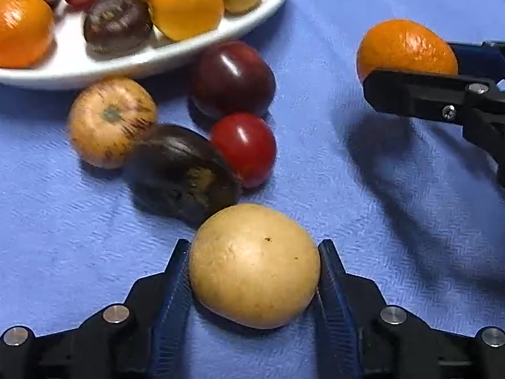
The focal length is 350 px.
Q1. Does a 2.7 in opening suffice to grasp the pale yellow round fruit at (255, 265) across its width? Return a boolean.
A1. True

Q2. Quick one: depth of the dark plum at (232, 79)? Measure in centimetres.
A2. About 14.5 cm

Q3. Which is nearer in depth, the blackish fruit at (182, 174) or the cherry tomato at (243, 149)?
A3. The blackish fruit

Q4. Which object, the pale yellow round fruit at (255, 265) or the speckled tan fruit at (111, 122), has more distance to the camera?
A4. The speckled tan fruit

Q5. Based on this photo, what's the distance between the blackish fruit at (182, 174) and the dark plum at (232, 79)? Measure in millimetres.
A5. About 52 mm

